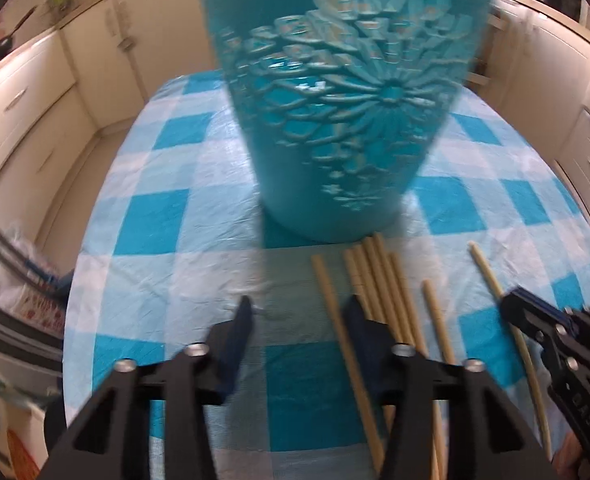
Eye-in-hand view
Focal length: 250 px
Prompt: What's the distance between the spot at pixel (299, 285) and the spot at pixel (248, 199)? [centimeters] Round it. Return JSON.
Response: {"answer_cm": 7}

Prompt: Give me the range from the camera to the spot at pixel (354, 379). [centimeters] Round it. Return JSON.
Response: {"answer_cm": 11}

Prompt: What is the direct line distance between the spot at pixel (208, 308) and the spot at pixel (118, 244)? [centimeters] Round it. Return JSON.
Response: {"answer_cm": 9}

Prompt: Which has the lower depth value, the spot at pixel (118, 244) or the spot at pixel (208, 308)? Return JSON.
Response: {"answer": "spot at pixel (208, 308)"}

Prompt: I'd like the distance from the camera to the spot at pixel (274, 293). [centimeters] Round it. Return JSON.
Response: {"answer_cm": 13}

